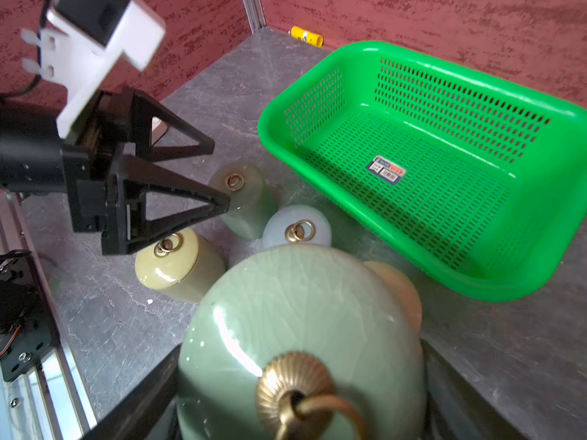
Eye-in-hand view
Is it the case that the spot at (10, 185) is closer to the camera than the spot at (115, 351)? Yes or no? Answer: Yes.
Which is nearer in depth, the spot at (378, 68) or the spot at (124, 180)? Answer: spot at (124, 180)
Range to the spot at (102, 373), in inches? Answer: 13.4
How far is the spot at (130, 130) from where the picture was taken, in inches? Answer: 7.9
need distance the spot at (104, 219) to the spot at (378, 68)
Answer in inches. Answer: 17.3
